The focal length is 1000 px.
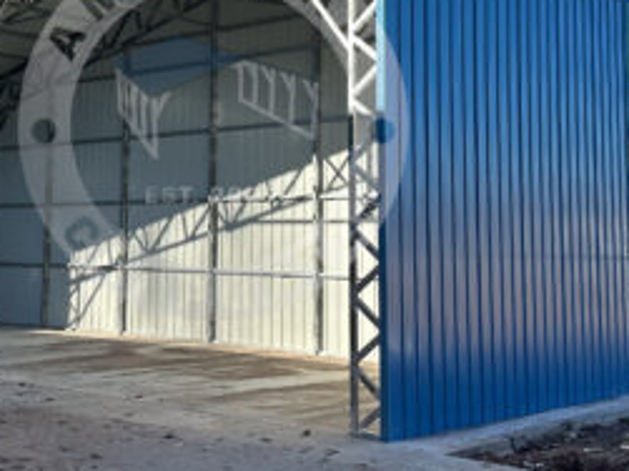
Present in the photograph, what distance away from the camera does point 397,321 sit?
941 cm

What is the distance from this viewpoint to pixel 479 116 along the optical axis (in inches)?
420

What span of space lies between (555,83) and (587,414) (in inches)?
148

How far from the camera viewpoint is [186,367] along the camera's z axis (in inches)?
571

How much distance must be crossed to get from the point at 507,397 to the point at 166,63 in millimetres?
10085

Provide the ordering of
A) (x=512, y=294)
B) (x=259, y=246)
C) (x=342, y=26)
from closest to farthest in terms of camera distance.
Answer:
(x=512, y=294)
(x=342, y=26)
(x=259, y=246)

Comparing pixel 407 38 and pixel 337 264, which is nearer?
pixel 407 38

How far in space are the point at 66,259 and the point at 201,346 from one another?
4.34 m

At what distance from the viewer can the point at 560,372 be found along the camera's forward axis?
12030 millimetres

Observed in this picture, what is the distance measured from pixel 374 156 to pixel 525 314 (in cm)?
307

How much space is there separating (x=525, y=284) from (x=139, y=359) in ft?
21.3

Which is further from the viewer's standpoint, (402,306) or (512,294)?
(512,294)

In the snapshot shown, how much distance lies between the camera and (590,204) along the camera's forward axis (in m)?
12.6

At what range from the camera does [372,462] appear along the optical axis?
849 centimetres

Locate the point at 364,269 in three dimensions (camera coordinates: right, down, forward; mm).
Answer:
(783, 518, 16383)

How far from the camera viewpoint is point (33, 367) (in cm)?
1398

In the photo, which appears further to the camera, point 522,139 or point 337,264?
point 337,264

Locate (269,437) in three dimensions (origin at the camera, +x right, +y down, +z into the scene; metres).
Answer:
(-0.43, 1.82, 9.40)

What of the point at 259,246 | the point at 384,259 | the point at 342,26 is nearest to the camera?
the point at 384,259

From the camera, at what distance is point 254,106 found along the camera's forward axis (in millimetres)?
17263

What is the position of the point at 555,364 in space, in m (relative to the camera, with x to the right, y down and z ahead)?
(2.70, 1.43, 11.93)

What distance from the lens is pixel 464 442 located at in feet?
31.4

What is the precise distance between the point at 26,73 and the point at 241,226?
21.6 ft
